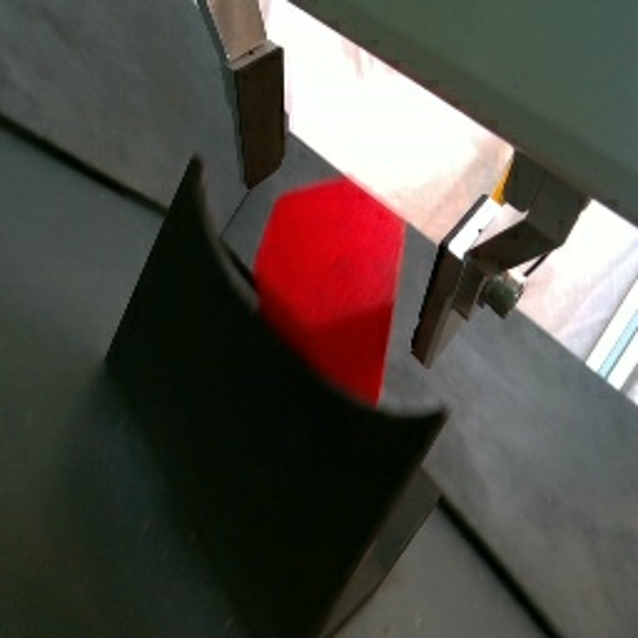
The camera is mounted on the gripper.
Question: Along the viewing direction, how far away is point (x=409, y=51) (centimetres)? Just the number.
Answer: 7.7

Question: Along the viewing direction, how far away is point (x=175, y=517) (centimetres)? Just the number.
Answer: 12.8

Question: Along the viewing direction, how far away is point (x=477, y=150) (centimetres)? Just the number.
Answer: 55.5

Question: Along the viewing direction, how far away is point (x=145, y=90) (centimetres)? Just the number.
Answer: 37.9

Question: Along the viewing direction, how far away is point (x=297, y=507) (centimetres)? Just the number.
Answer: 11.3

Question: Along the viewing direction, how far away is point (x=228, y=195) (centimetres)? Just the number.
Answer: 47.1

